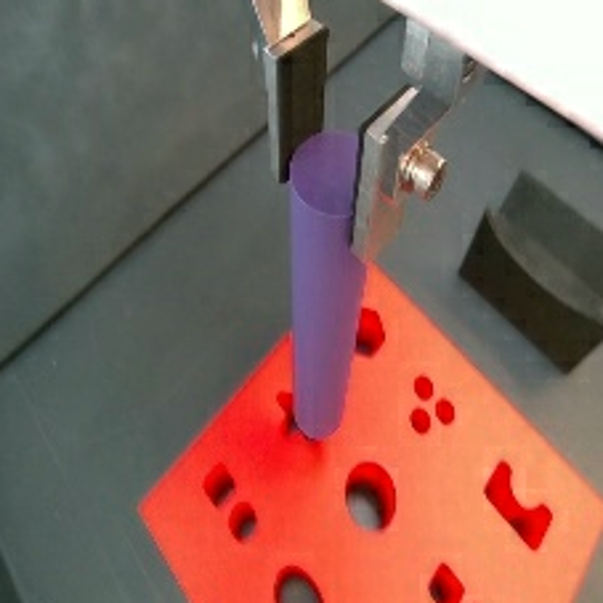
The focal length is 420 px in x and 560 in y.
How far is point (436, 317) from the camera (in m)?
0.394
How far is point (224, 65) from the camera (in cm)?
44.9
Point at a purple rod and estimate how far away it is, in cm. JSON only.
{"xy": [328, 280], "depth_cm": 16.5}
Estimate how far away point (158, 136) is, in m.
0.421
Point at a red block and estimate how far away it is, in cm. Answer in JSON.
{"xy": [476, 511], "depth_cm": 27.9}
